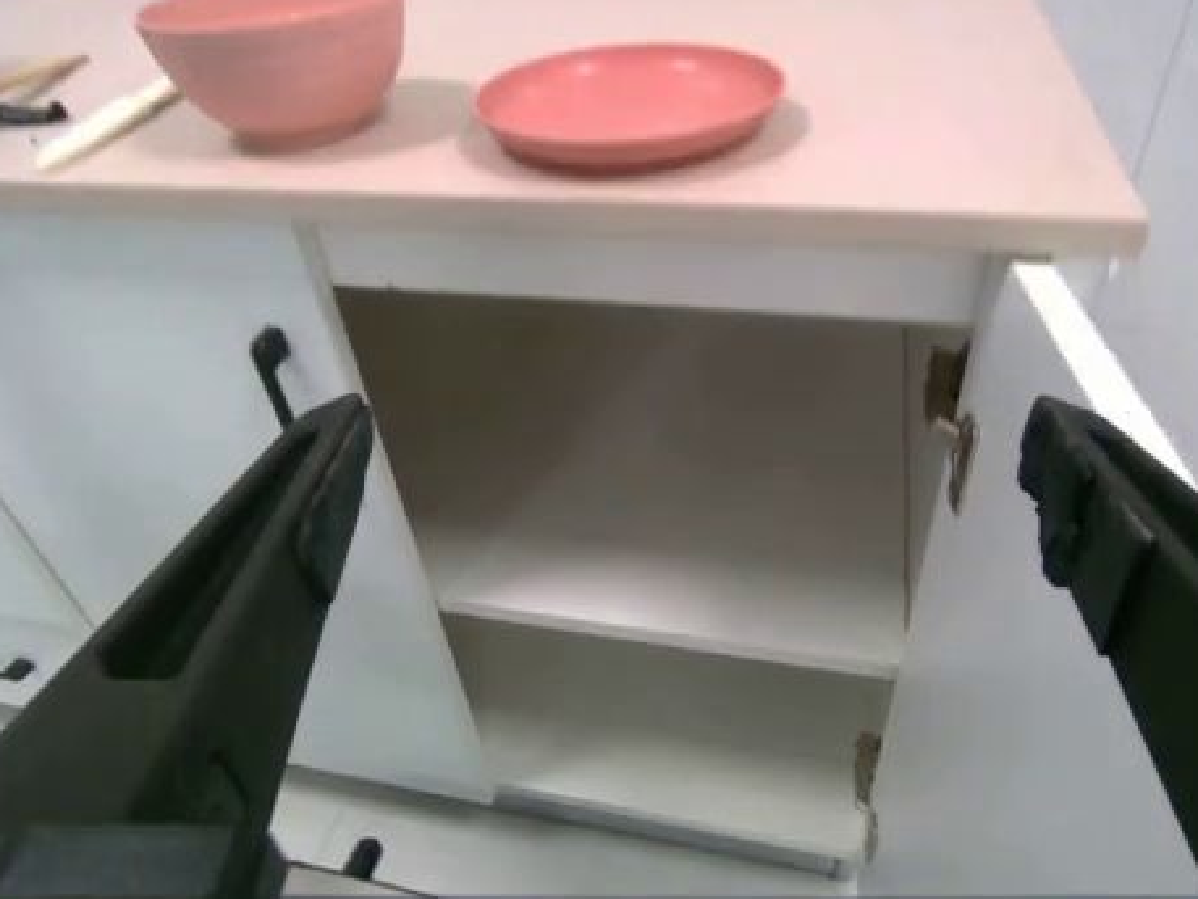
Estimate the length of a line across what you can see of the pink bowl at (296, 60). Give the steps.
Physical span ≈ 12.2 cm
Edge pixels: (164, 69), (399, 53)
Apparent span = √((399 - 164)² + (69 - 53)²) = 236 px
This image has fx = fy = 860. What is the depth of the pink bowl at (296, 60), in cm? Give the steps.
Depth = focal length × physical span / apparent span = 860 × 12.2 / 236 = 44.5 cm
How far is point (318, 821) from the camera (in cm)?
99.4
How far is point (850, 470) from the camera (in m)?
0.774
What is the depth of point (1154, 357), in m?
1.031
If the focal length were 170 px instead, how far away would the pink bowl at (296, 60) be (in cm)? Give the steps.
Depth = focal length × physical span / apparent span = 170 × 12.2 / 236 = 8.8 cm
